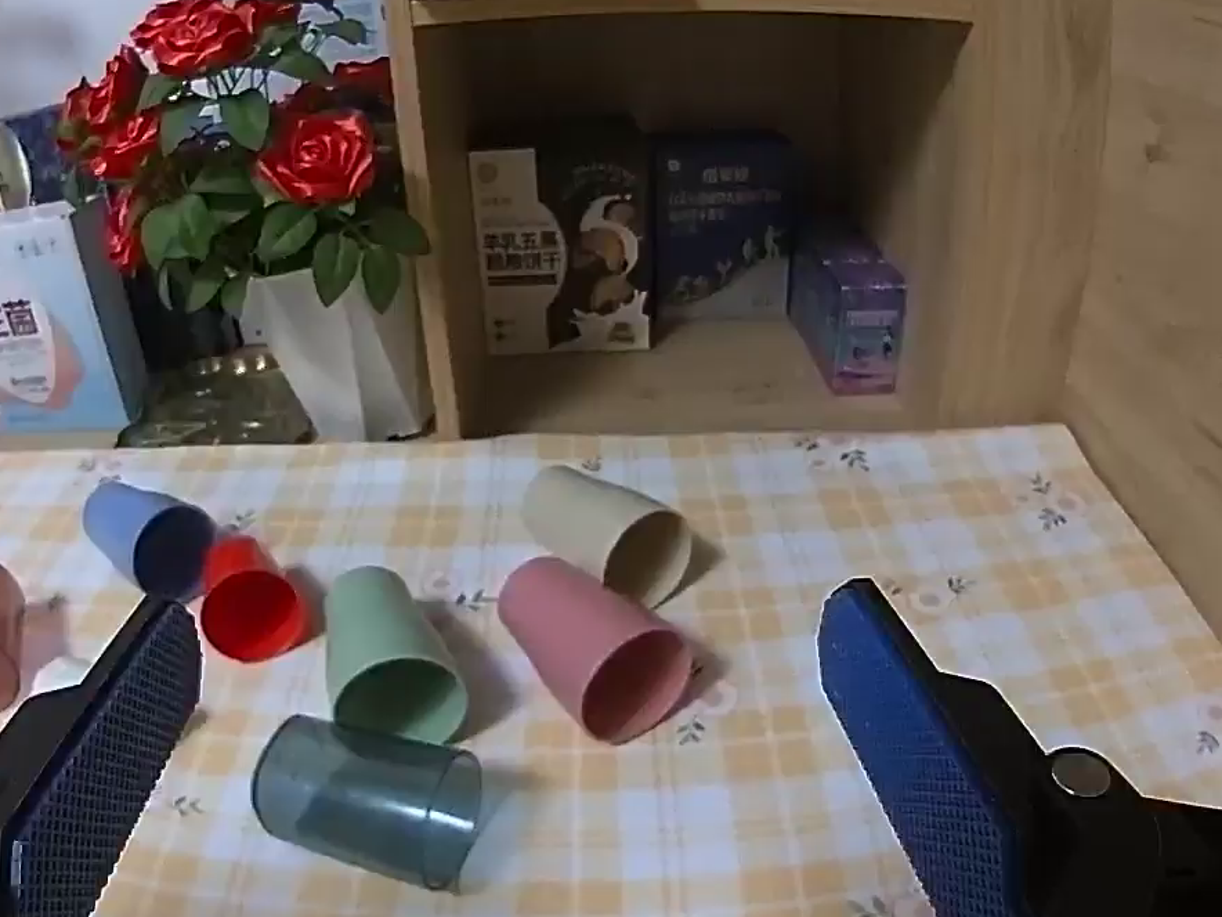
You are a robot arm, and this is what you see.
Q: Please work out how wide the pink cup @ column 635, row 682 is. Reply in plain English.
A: From the image, the width of the pink cup @ column 635, row 682 is estimated at 60 mm.
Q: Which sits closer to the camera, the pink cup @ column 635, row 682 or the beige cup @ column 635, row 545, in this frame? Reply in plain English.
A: From the camera's viewpoint, the closer of the pink cup @ column 635, row 682 and the beige cup @ column 635, row 545 is the pink cup.
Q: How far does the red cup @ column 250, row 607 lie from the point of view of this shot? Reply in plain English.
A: Seen from the camera, the red cup @ column 250, row 607 lies at a depth of 507 mm.
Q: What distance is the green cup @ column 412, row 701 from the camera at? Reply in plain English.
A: From the lens, the green cup @ column 412, row 701 is about 449 mm away.
